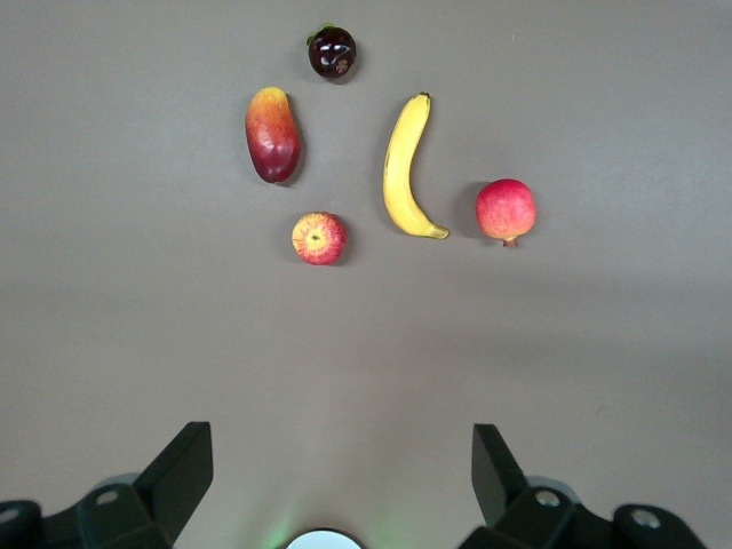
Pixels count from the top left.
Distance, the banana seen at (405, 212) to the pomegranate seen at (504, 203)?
12.7 centimeters

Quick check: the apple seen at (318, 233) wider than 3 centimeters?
Yes

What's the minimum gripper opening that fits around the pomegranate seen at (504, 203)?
7.8 centimeters

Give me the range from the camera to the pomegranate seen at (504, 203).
54.9 centimeters

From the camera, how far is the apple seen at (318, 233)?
57.3 centimeters

